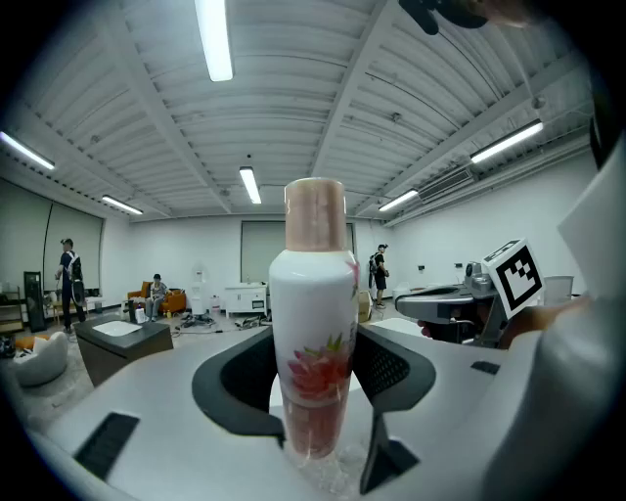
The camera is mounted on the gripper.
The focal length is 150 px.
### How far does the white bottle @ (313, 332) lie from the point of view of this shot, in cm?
approx. 5.9cm

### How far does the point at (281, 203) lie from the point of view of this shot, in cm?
approx. 377.0cm

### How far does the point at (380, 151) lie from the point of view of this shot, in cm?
approx. 191.7cm

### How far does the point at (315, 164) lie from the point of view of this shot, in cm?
approx. 206.6cm

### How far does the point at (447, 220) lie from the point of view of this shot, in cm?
approx. 284.6cm

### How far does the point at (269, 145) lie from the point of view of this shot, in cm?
approx. 178.2cm

